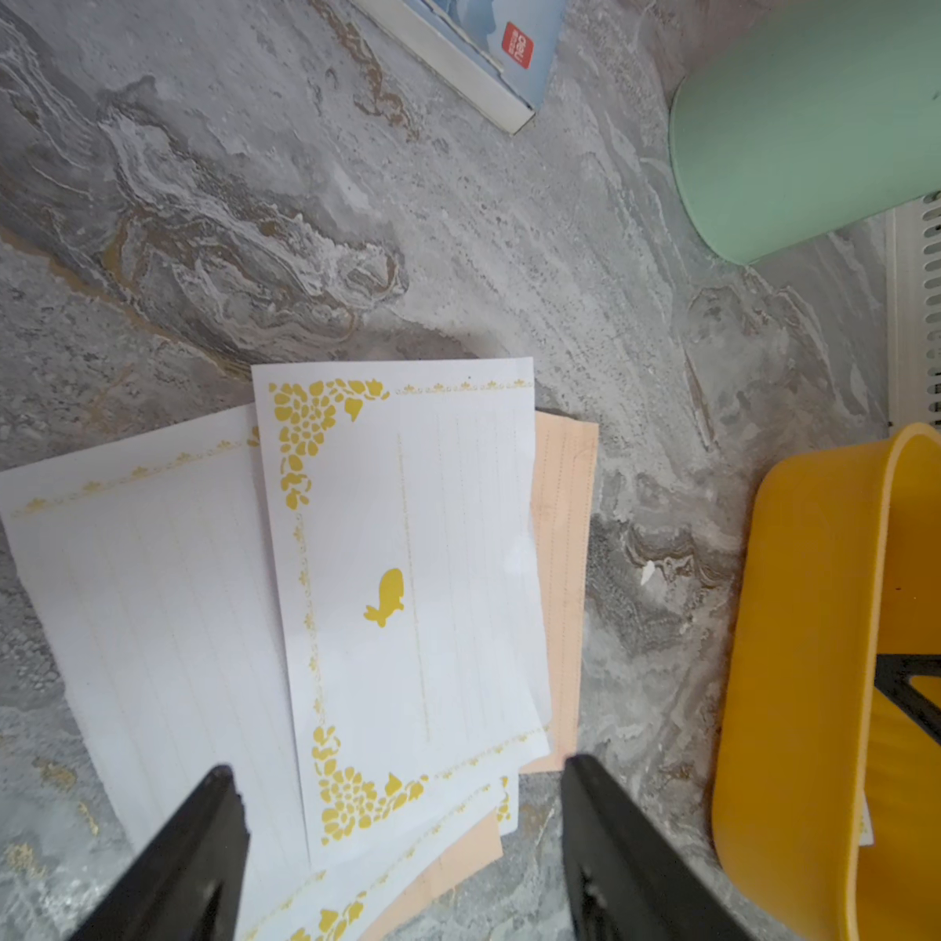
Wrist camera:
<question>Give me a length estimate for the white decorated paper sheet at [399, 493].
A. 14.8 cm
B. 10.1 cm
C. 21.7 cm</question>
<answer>A</answer>
